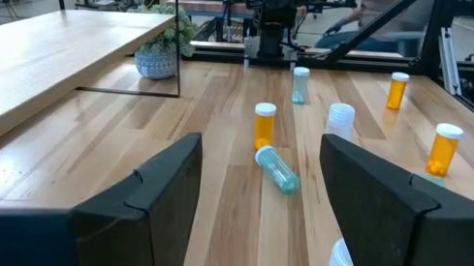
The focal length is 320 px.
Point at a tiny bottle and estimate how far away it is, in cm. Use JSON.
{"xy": [278, 170], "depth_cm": 36.0}
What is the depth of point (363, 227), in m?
0.079
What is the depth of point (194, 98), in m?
0.566
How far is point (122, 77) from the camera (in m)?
0.643
